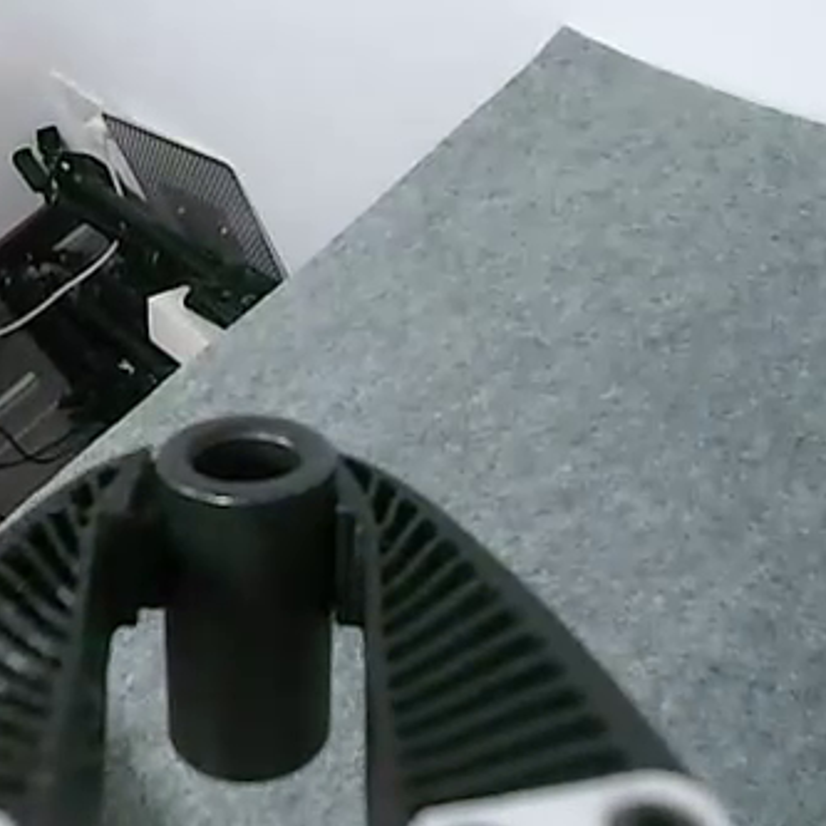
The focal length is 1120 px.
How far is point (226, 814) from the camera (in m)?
0.418
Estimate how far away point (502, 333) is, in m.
0.505
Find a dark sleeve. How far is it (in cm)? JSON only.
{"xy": [249, 631], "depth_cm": 12.5}
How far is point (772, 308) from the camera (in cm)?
46.1
